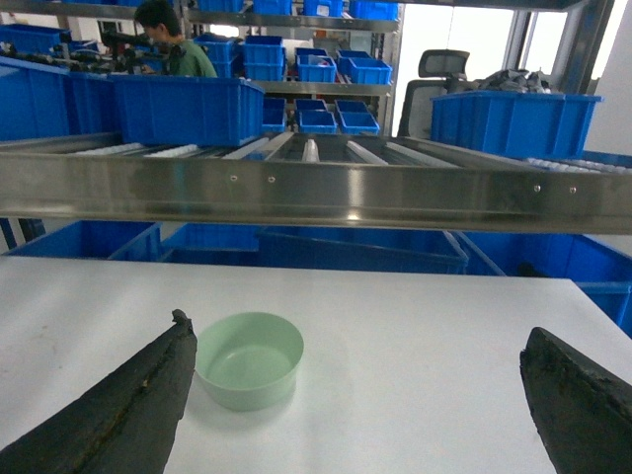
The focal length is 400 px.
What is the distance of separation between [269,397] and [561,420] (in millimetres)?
344

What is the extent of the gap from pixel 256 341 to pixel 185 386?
39.6 centimetres

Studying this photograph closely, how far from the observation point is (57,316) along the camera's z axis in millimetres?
527

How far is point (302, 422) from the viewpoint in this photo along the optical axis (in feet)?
1.297

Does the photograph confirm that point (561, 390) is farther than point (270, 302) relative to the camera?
No

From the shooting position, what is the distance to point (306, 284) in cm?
62.4

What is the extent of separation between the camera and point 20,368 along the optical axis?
0.443 m

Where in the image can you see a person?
(170, 40)

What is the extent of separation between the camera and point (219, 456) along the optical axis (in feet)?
1.177

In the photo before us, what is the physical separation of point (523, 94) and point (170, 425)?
1.181m

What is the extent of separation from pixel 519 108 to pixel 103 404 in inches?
46.94

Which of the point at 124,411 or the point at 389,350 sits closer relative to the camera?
the point at 124,411

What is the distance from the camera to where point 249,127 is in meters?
1.159

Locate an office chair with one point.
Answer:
[434, 69]

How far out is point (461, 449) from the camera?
1.234 ft

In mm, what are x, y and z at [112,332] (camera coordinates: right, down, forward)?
(-270, 112, 504)

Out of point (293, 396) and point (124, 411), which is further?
point (293, 396)

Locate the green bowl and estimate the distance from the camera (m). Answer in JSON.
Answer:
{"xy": [249, 360], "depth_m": 0.460}

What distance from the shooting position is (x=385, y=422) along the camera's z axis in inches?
15.75

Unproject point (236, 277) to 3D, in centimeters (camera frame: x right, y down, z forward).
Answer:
(-13.8, 5.3, 63.4)
